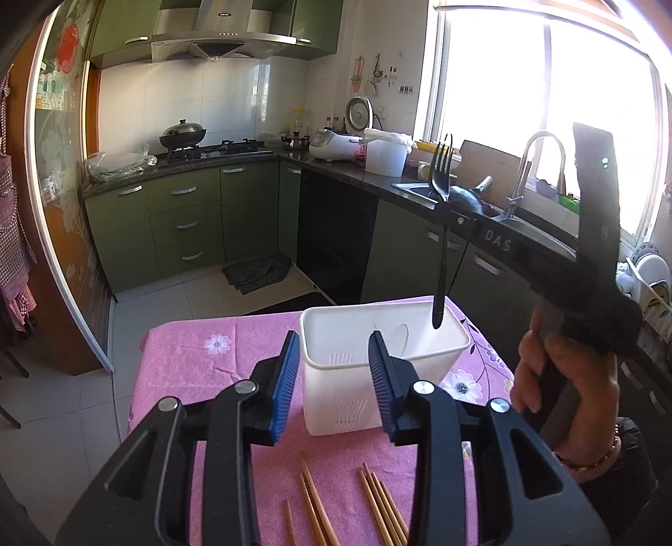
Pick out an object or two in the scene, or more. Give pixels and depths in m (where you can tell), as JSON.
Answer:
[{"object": "fork", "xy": [441, 281]}, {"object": "rice cooker", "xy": [333, 145], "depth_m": 1.268}, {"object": "white bucket", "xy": [384, 153], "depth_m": 1.103}, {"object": "pink flowered tablecloth", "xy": [189, 370], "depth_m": 0.313}, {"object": "white plastic utensil holder", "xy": [420, 348]}, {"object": "dark mat", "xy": [258, 273], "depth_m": 1.751}]

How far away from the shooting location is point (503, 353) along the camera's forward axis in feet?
2.213

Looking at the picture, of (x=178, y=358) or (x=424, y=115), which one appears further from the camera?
(x=424, y=115)

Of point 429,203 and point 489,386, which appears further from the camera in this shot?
point 429,203

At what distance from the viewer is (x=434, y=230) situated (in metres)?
0.802

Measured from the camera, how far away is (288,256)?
1827 millimetres

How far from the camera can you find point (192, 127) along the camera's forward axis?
48.76 inches

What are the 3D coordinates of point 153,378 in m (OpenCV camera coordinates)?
(-0.259, 0.148, 0.284)

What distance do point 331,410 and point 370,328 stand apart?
87 mm

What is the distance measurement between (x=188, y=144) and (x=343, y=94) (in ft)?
3.739

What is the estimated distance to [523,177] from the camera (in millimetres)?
811

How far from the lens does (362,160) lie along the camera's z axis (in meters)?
1.373

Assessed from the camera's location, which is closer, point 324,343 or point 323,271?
point 324,343

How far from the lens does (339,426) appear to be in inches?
9.87

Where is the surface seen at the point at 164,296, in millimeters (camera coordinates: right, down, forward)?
(-1116, 133, 1445)

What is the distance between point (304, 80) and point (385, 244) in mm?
1804

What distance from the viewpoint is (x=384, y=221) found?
0.983 metres

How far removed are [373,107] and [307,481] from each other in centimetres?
187.5
